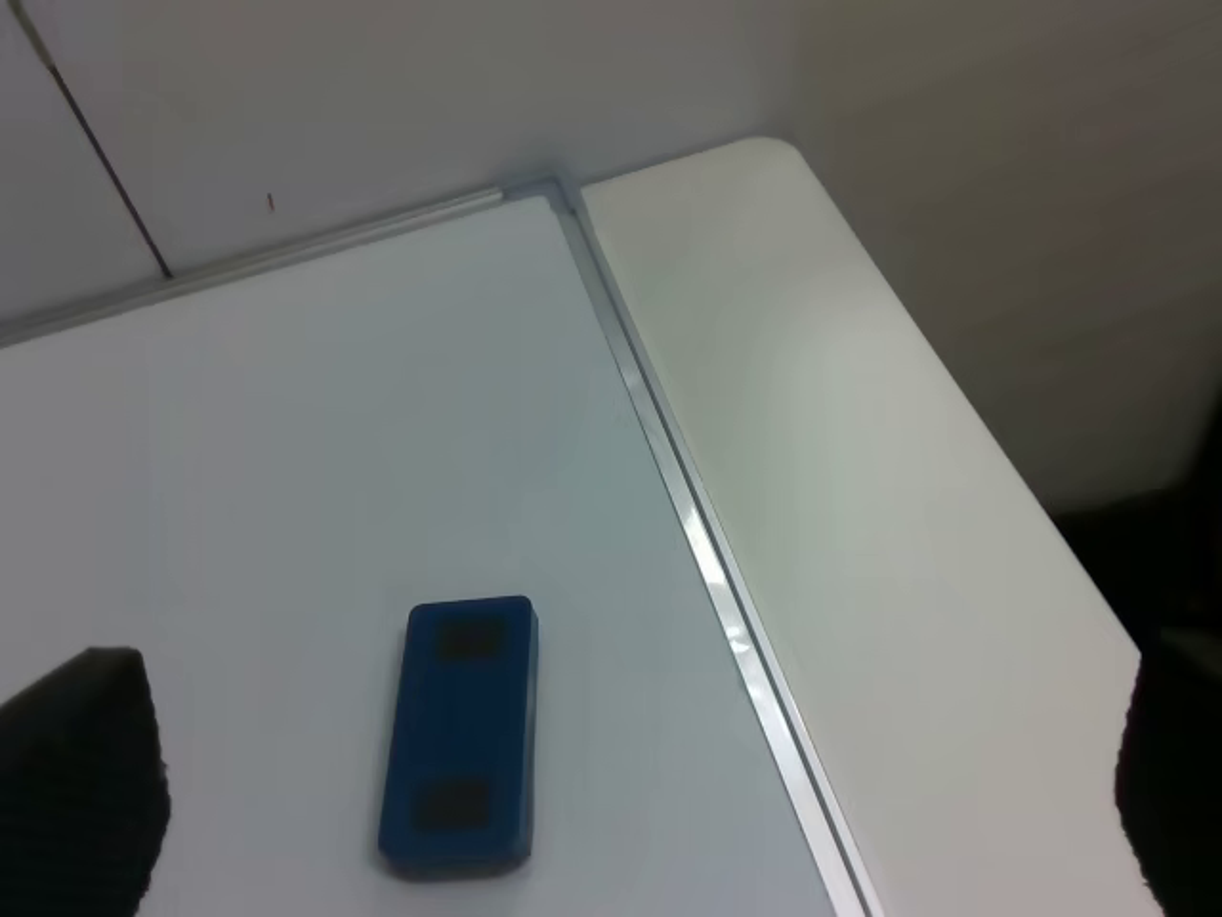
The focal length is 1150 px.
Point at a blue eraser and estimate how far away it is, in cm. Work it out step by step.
Position in the image: (461, 772)
Endpoints: (454, 875), (462, 602)
Size in the image = sqrt((462 - 454)^2 + (875 - 602)^2) = 273 px
Actual size: about 11.9 cm
Depth = focal length * actual size / size in the image = 1150 * 11.9 / 273 = 50.1 cm
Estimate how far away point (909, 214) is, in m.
0.895
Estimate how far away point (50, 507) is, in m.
0.639
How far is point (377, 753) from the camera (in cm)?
50.8
